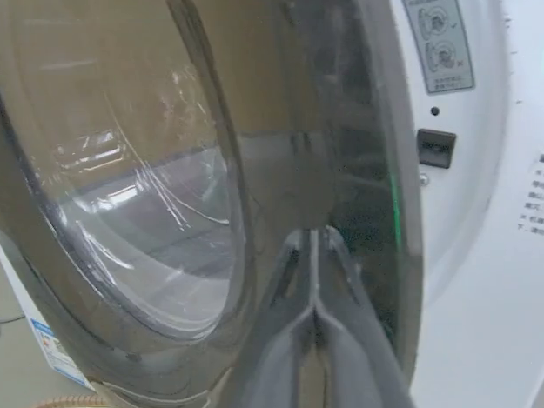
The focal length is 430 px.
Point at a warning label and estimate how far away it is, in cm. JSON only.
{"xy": [428, 12], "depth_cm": 22.4}
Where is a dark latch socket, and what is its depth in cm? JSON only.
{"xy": [437, 149], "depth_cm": 25.7}
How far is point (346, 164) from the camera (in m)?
0.10
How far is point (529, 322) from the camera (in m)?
0.27
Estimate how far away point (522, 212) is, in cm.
23.7
